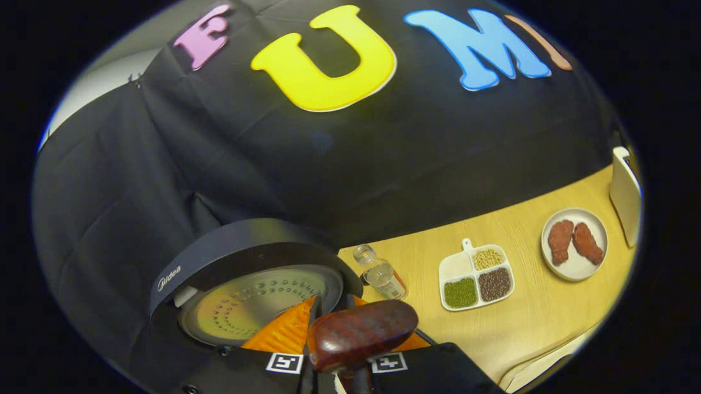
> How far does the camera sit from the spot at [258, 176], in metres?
about 0.582 metres
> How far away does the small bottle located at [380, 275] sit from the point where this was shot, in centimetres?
about 35.2 centimetres
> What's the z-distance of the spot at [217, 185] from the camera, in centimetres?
about 62.0 centimetres
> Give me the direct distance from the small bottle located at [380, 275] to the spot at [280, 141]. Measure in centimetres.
about 44.5 centimetres
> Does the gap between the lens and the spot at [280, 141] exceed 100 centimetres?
no
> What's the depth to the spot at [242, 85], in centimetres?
about 42.7 centimetres
